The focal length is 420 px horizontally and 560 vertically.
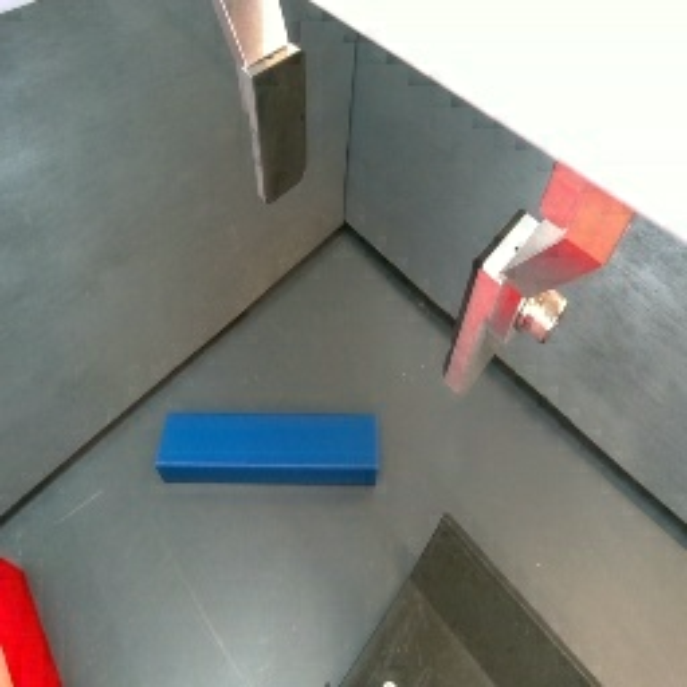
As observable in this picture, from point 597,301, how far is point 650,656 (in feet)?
0.56

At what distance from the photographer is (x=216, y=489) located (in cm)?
29.3

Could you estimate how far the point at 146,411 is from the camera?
0.32m

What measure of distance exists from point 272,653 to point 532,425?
0.22 meters

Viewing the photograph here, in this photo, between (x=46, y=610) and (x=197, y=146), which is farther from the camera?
(x=197, y=146)

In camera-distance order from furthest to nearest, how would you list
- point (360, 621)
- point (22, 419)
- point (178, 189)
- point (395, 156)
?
1. point (395, 156)
2. point (178, 189)
3. point (22, 419)
4. point (360, 621)

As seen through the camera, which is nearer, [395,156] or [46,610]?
[46,610]

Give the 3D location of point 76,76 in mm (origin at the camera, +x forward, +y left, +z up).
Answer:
(287, 179, 140)

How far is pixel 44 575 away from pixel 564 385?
14.59 inches

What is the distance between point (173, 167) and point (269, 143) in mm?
222

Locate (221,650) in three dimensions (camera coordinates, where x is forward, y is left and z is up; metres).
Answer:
(0.248, 0.068, -0.136)

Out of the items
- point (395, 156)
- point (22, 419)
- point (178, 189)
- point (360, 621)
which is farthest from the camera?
point (395, 156)

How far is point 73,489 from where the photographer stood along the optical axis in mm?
292

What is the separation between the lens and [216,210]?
0.34 meters

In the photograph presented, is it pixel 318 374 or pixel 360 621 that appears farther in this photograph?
pixel 318 374

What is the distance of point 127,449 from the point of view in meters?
0.31

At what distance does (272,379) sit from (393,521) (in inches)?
4.89

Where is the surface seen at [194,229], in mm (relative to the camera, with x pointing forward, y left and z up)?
(333, 112, 70)

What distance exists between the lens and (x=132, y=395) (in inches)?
12.38

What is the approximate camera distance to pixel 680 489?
10.88 inches

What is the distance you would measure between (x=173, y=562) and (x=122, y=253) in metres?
0.17

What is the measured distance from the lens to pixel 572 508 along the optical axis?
28.8 centimetres

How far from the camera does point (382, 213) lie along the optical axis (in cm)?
38.8
